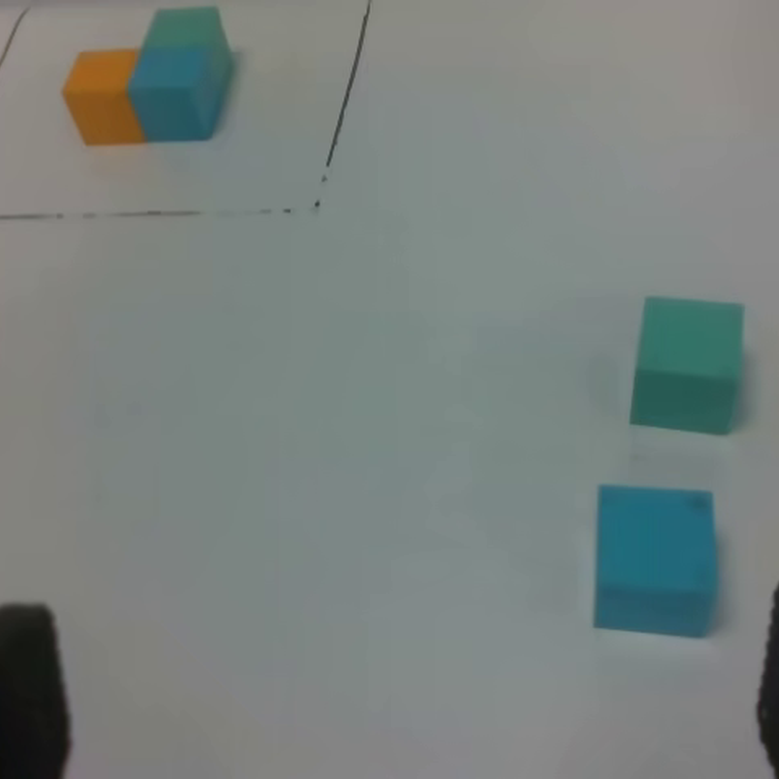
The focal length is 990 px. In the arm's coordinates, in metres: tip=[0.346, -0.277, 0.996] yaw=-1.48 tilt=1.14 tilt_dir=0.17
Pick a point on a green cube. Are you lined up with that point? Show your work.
Green cube: at (688, 365)
Going straight down, the gripper lands: below the image
Error right in the image ≈ 0.102 m
Error up in the image ≈ 0.211 m
Image right, in the arm's axes = (cos(yaw), sin(yaw)) = (cos(-1.48), sin(-1.48)) = (0.091, -0.996)
Image up, in the arm's axes = (-sin(yaw), cos(yaw)) = (0.996, 0.091)
Move = error right × image right + error up × image up = 0.102 × (0.091, -0.996) + 0.211 × (0.996, 0.091) = (0.219, -0.082) m
Target = tip + move = (0.346, -0.277) + (0.219, -0.082) = (0.565, -0.359) m
Distance to move = √(0.219² + (-0.082)²) = 0.234 m
Lined up (within 0.02 m)? 0.234 ≥ 0.02, so no
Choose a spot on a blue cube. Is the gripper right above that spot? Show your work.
Blue cube: at (656, 557)
Going straight down, the gripper lands: below the image
Error right in the image ≈ 0.073 m
Error up in the image ≈ 0.131 m
Image right, in the arm's axes = (cos(yaw), sin(yaw)) = (cos(-1.48), sin(-1.48)) = (0.091, -0.996)
Image up, in the arm's axes = (-sin(yaw), cos(yaw)) = (0.996, 0.091)
Move = error right × image right + error up × image up = 0.073 × (0.091, -0.996) + 0.131 × (0.996, 0.091) = (0.137, -0.061) m
Target = tip + move = (0.346, -0.277) + (0.137, -0.061) = (0.483, -0.338) m
Distance to move = √(0.137² + (-0.061)²) = 0.150 m
Lined up (within 0.02 m)? 0.150 ≥ 0.02, so no
